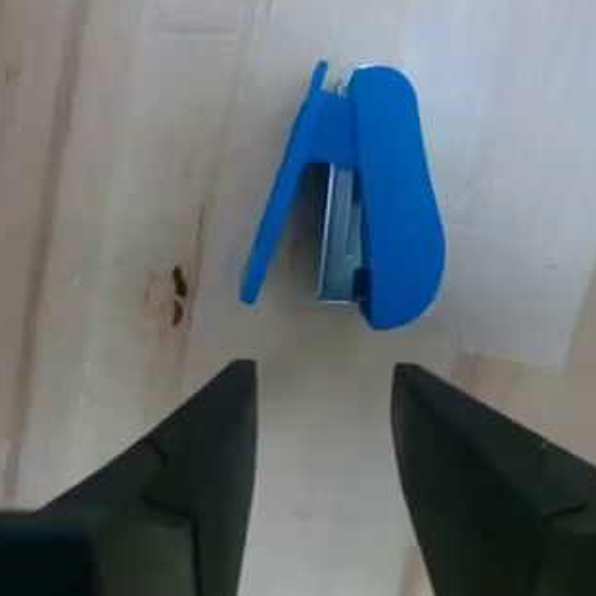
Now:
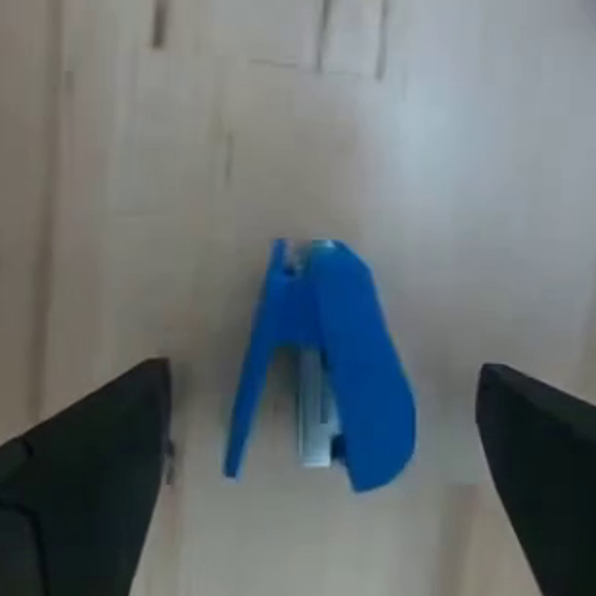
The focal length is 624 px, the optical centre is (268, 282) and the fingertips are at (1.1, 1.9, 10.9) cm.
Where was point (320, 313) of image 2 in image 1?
[358, 133]
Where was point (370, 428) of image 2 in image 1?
[397, 263]
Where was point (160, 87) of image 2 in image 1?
out of view
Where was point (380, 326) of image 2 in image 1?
[419, 149]
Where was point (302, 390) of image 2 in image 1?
[328, 219]
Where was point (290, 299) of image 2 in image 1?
[328, 116]
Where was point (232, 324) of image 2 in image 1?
[262, 159]
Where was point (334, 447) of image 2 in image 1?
[357, 283]
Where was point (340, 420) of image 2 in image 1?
[366, 253]
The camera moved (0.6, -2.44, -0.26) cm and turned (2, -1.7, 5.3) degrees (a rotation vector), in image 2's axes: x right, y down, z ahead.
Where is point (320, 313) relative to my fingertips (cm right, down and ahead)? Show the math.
In image 1: (358, 133)
Lens distortion: small
Corrected for the turn = (358, 133) rotated by (-2, 1.7, -5.3) degrees = (363, 147)
Shift in y = 147 - 313 = -166 px
Pixels from centre = 147 - 282 = -135 px
Depth = (focal length · move down - pixels from centre · move ahead) / shift = (624 · (-2.44) - (-135) · (-0.26)) / (-166) = (-1522.56 - 35.1) / (-166) = -1557.66 / (-166) = 9.4 cm
Right of the camera = (x - centre x) · depth / focal length = (320 - 268) · 9.4 / 624 = 0.8 cm
Down from the camera = (y - centre y) · depth / focal length = (313 - 282) · 9.4 / 624 = 0.5 cm
Offset = (right, down, depth) - fingertips = (0.8, 0.5, 9.4) - (1.1, 1.9, 10.9) = (-0.3, -1.4, -1.5) cm
Between the fingers? no
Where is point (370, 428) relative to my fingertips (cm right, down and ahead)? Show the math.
In image 1: (397, 263)
Lens distortion: small
Corrected for the turn = (397, 263) rotated by (-2, 1.7, -5.3) degrees = (415, 272)
Shift in y = 272 - 428 = -156 px
Pixels from centre = 272 - 282 = -10 px
Depth = (focal length · move down - pixels from centre · move ahead) / shift = (624 · (-2.44) - (-10) · (-0.26)) / (-156) = (-1522.56 - 2.6) / (-156) = -1525.16 / (-156) = 9.8 cm
Right of the camera = (x - centre x) · depth / focal length = (370 - 268) · 9.8 / 624 = 1.6 cm
Down from the camera = (y - centre y) · depth / focal length = (428 - 282) · 9.8 / 624 = 2.3 cm
Offset = (right, down, depth) - fingertips = (1.6, 2.3, 9.8) - (1.1, 1.9, 10.9) = (0.5, 0.4, -1.1) cm
Between the fingers? yes
